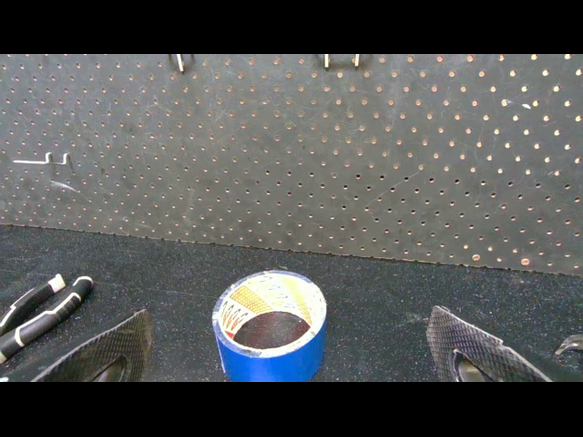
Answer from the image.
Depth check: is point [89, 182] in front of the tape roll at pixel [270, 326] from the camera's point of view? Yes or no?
no
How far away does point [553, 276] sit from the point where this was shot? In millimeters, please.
~331 mm
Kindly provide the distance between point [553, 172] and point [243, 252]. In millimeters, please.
~346 mm
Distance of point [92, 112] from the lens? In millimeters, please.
~359 mm
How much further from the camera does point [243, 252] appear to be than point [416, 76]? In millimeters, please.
~111 mm
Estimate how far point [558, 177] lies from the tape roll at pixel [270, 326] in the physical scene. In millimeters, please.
~317 mm
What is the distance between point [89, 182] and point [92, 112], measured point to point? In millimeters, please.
~95 mm
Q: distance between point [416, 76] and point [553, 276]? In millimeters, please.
~271 mm
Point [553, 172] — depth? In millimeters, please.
~290 mm
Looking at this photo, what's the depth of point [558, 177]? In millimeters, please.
~292 mm
